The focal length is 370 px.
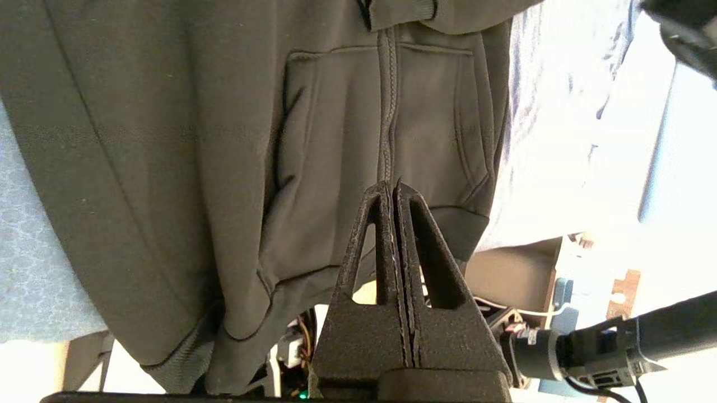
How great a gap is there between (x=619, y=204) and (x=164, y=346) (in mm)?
1647

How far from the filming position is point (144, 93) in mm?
165

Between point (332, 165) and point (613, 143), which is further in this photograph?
point (613, 143)

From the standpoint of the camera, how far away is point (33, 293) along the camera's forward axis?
17.6 cm

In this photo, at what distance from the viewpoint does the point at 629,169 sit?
131.9 cm

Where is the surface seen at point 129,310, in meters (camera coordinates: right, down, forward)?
(-0.120, 0.055, 0.197)

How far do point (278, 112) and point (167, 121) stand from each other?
0.215ft

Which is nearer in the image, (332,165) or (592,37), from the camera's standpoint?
(332,165)

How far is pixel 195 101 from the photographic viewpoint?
0.580ft

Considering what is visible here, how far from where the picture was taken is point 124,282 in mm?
187

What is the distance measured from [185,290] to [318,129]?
0.131 m

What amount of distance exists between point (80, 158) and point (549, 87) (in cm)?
69.5

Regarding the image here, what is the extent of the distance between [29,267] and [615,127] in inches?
54.23

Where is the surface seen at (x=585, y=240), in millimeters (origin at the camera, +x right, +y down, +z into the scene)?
(932, 131, 1463)

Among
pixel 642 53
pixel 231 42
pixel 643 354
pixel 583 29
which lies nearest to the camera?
pixel 231 42

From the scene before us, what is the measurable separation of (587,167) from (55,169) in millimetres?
1149

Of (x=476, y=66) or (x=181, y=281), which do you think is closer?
(x=181, y=281)

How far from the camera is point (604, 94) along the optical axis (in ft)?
3.254

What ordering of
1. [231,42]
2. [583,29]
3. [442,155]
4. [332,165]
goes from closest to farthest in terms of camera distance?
1. [231,42]
2. [332,165]
3. [442,155]
4. [583,29]

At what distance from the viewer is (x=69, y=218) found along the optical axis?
6.30 inches

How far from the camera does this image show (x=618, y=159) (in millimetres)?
1210

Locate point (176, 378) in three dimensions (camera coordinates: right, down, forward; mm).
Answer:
(-122, 117, 251)

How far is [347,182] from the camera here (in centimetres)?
27.7
